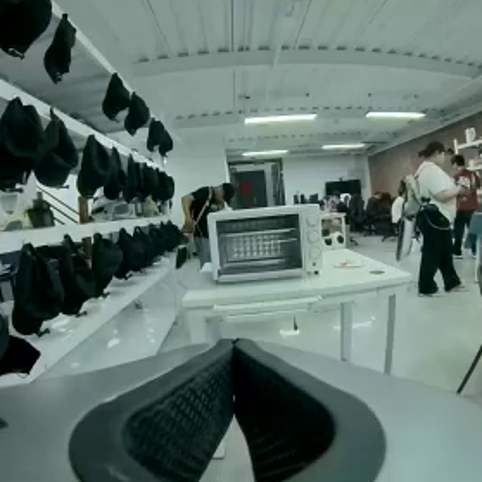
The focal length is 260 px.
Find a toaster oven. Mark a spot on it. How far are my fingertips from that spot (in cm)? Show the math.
Where the fingertips would meet: at (217, 335), depth ≈ 10.7 cm
Toaster oven: at (258, 242), depth ≈ 97.9 cm
Ahead = object depth - fingertip depth = 97.9 - 10.7 = 87.2 cm
Right of the fingertips ≈ 10.1 cm
Down from the fingertips ≈ 6.0 cm
Total distance = sqrt(ahead^2 + right^2 + down^2) = sqrt(87.2^2 + 10.1^2 + 6.0^2) = 88.0 cm
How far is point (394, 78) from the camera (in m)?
3.441
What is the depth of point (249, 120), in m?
4.181
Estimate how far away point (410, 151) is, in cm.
462.0
